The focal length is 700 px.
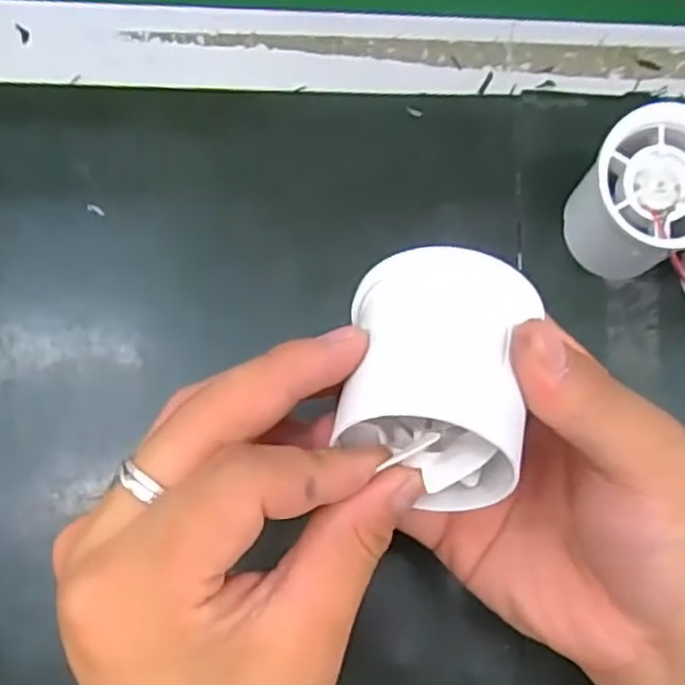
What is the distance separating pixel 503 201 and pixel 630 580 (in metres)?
0.190

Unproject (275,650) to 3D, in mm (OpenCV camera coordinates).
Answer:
(-17, 76, 163)

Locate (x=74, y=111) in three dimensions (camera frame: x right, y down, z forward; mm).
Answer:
(-118, -99, 341)

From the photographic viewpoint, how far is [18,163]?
0.337 meters

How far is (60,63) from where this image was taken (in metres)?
0.344

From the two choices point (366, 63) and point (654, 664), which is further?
point (366, 63)

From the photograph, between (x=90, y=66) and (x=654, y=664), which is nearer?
(x=654, y=664)

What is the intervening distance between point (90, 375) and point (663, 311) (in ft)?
0.858

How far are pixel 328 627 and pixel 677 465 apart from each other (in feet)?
0.352

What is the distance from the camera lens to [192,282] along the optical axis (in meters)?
0.328

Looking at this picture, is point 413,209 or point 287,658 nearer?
point 287,658

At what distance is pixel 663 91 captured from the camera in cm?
34.7

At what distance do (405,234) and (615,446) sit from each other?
17.3 cm

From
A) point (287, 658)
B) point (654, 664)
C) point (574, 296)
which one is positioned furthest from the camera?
point (574, 296)

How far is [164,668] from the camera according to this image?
152 mm

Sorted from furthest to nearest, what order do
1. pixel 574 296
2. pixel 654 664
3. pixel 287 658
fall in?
pixel 574 296 → pixel 654 664 → pixel 287 658

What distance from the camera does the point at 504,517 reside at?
23.2 cm

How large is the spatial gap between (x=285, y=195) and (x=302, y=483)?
20.2 centimetres

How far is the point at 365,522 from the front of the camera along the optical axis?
0.586 ft

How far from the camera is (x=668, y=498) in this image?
0.190m

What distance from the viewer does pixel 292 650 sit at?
0.165 metres

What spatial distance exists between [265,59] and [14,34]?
0.111 meters

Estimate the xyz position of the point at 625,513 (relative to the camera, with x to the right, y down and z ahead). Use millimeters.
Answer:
(82, 49, 193)
